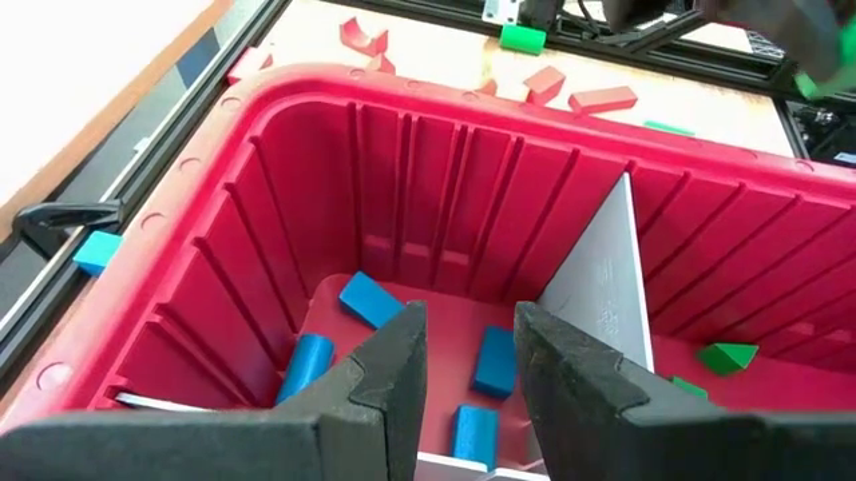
Query: Tell me the horizontal and vertical moves to align the end effector with the green block at (726, 358). Answer in centimetres.
Result: right 23.6, down 15.7
Query: In the wrist cam view, is the small blue cylindrical block at (313, 352) up or down from where the gripper points, and by how much, in centimetres?
Result: down 13.1
Query: Which side would I find the small blue cylindrical block at (313, 352) on relative to my fingers, left or right?
Result: left
Query: How far away along the pointing direction is the green block at (726, 358) from the gripper fingertips, in centimetres? Just the number.
Result: 20.8
